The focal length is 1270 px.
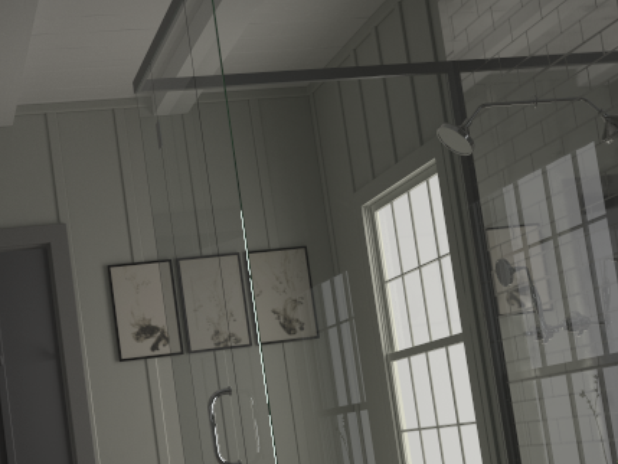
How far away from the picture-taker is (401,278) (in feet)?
10.9

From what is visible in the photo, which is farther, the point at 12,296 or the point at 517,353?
the point at 12,296

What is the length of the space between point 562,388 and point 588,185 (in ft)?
1.85

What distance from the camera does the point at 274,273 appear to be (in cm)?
322

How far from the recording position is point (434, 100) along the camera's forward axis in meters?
3.44

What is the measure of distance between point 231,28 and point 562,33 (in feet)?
3.08

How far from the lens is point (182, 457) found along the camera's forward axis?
5935mm

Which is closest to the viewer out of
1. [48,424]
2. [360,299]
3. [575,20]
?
[360,299]

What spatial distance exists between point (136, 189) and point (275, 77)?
2.91 metres

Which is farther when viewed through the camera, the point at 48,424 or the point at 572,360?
the point at 48,424

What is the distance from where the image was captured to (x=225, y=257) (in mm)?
3435

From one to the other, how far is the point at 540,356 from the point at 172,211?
1312mm

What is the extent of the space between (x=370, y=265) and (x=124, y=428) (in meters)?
2.90

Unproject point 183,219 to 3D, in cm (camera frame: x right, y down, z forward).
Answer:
(-38, -4, 391)

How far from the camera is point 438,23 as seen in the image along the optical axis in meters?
3.48

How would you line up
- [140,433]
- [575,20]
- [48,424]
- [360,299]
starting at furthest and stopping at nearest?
[48,424]
[140,433]
[575,20]
[360,299]

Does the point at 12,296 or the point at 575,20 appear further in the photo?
the point at 12,296

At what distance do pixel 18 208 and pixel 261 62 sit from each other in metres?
2.92

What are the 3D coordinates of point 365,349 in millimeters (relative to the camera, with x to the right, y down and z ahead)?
(143, 301, 3249)

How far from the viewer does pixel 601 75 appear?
360cm

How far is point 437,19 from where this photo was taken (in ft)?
11.4

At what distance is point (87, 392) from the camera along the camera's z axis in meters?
5.86

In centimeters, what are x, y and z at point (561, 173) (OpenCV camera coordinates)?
(68, -16, 350)
